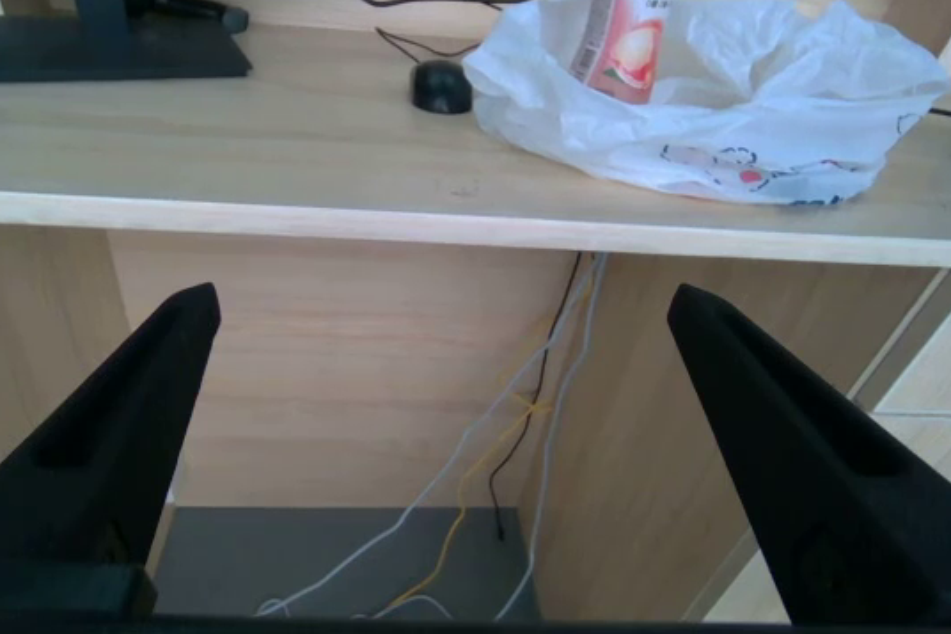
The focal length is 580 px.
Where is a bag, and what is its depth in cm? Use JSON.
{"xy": [747, 121], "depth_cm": 34.4}
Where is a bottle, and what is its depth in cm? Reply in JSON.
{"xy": [616, 55], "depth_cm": 42.5}
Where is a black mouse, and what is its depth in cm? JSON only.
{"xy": [439, 84], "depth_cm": 48.0}
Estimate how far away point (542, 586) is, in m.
1.106
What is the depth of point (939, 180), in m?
0.446
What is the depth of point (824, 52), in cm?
43.6
